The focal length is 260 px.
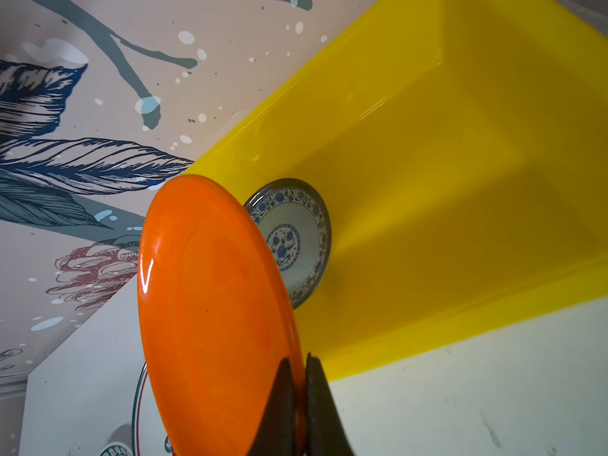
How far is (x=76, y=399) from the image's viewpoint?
49.1 cm

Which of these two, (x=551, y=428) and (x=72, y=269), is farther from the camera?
(x=72, y=269)

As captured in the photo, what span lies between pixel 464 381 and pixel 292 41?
36.7cm

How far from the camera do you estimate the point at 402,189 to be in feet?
0.865

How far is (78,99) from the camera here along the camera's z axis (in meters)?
0.269

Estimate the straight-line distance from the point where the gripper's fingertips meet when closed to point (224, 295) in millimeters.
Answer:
56

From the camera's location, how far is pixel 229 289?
0.129 meters

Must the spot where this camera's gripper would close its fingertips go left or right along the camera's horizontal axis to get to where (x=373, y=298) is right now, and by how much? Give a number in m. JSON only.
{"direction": "right", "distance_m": 0.070}

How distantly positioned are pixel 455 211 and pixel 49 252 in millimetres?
575

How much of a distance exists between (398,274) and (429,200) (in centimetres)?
7.4

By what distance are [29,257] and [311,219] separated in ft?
1.498

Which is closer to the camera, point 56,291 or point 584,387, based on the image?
point 584,387

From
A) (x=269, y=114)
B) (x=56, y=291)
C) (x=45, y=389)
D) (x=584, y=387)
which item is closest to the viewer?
(x=584, y=387)

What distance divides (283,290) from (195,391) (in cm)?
11.7

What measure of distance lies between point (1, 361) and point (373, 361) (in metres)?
0.836

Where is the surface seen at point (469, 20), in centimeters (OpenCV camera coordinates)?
(12.9, -15.2, 19.9)

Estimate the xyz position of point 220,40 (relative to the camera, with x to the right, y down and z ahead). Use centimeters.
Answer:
(-9.2, -19.3, 27.8)

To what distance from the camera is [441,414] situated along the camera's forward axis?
210mm

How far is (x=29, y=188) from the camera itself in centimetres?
32.0

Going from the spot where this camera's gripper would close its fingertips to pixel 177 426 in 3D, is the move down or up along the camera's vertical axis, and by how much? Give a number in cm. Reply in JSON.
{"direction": "down", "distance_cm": 6.2}

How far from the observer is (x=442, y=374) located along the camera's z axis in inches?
8.49

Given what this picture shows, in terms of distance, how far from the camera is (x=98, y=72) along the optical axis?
0.259 meters

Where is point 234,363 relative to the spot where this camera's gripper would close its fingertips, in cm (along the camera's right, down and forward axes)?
(-3.4, 1.7, 3.8)

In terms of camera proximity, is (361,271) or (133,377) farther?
(133,377)

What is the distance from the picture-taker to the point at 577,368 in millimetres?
179

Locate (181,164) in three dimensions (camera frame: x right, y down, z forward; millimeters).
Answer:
(-182, -89, 377)

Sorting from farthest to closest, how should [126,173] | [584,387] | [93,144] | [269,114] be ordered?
1. [126,173]
2. [93,144]
3. [269,114]
4. [584,387]
